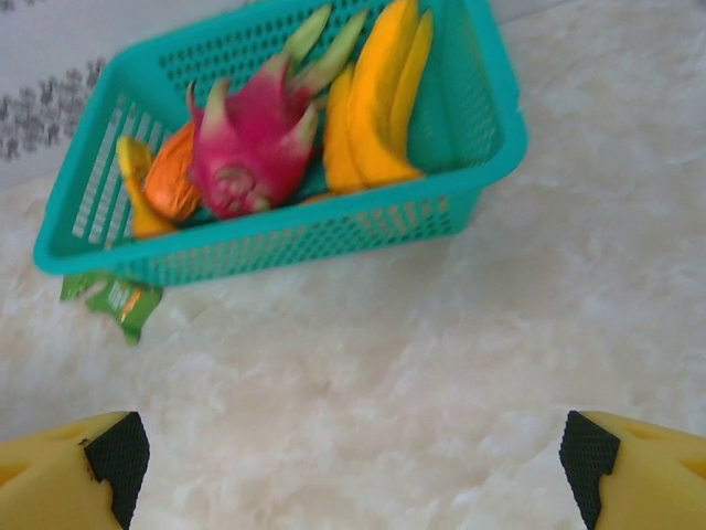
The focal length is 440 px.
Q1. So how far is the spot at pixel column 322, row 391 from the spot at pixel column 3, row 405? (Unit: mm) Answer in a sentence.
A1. A straight line from the spot at pixel column 322, row 391 to the spot at pixel column 3, row 405 would be 310 mm long.

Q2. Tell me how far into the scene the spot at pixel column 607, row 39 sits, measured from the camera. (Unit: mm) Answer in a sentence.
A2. The picture puts the spot at pixel column 607, row 39 at a depth of 398 mm.

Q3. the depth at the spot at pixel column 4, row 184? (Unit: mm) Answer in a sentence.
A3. Looking through the camera, the spot at pixel column 4, row 184 is about 563 mm away.

